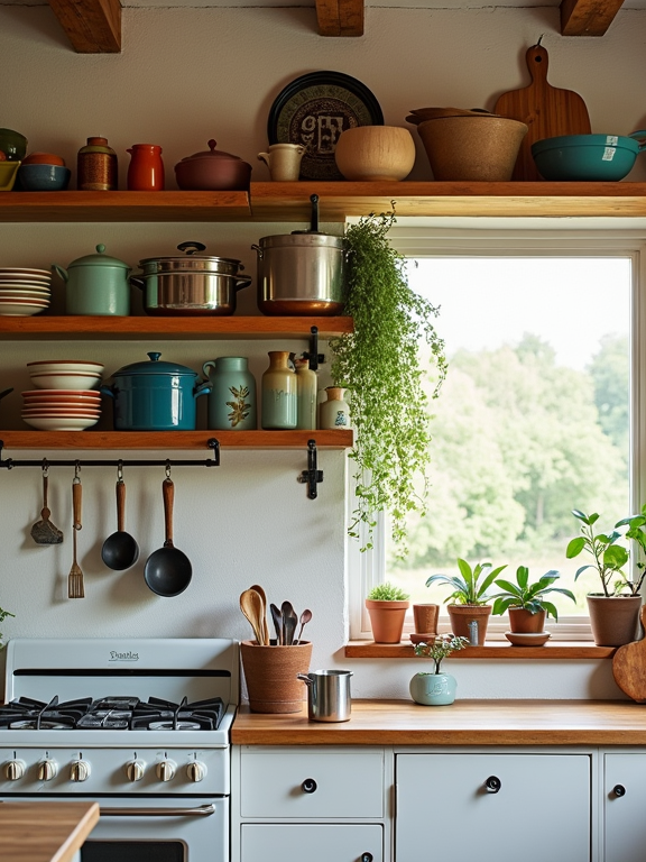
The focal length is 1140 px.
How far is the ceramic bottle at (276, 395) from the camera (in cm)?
321.1
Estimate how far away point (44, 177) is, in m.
3.234
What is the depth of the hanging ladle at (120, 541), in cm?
335.7
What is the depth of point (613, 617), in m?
3.383
